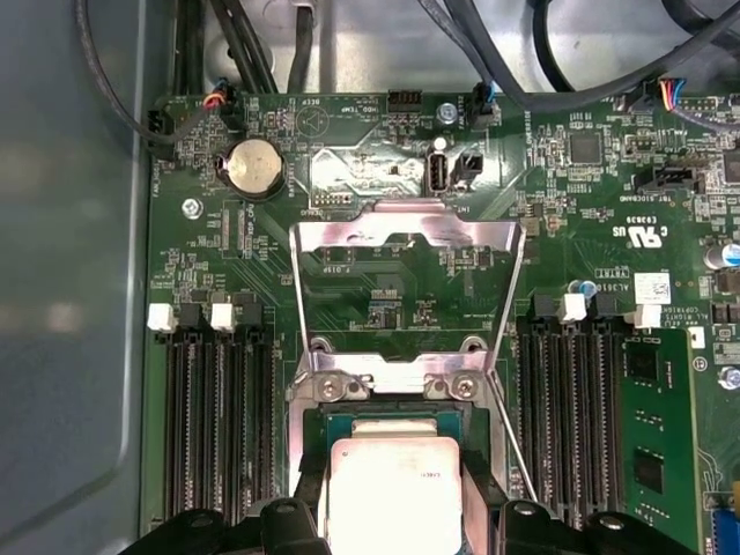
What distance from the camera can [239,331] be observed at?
6.19 inches

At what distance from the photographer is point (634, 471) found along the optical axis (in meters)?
0.15

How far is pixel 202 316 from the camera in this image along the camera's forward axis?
0.493 ft

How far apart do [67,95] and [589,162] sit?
17.2 cm

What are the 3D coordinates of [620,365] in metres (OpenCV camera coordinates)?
(0.087, 0.029, 0.157)

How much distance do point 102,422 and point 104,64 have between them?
113 millimetres

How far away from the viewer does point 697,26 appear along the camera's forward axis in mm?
163

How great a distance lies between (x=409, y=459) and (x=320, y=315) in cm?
5.7

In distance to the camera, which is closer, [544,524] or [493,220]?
[544,524]

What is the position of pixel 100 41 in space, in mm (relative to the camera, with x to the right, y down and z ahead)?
(-84, -75, 142)

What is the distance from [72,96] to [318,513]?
133mm

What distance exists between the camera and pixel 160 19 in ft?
0.59

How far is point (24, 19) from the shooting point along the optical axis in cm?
11.2

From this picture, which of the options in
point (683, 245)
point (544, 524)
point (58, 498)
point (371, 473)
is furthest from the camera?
point (683, 245)

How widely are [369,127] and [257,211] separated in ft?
0.17

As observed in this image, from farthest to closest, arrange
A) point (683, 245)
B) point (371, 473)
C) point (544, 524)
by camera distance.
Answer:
point (683, 245) > point (371, 473) > point (544, 524)

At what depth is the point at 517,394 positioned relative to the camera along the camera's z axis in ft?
0.53

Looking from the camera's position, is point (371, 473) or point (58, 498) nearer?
point (58, 498)

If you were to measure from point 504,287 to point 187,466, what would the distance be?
12.8 centimetres

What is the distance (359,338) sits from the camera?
16.4cm

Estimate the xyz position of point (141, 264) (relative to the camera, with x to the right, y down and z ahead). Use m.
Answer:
(-0.081, -0.007, 0.164)

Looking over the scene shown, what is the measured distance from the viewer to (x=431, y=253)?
0.17m
